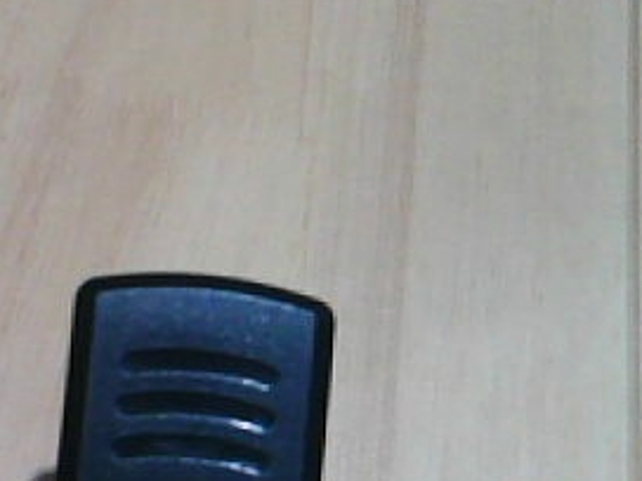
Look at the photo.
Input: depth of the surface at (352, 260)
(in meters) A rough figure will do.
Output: 0.24
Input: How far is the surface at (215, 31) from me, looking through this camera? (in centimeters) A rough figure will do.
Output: 27
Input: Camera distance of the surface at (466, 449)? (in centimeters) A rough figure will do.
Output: 23
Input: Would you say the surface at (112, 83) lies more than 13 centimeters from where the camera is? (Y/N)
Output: Y
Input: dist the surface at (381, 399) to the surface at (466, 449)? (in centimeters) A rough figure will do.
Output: 2
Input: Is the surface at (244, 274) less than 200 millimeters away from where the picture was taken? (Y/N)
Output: N
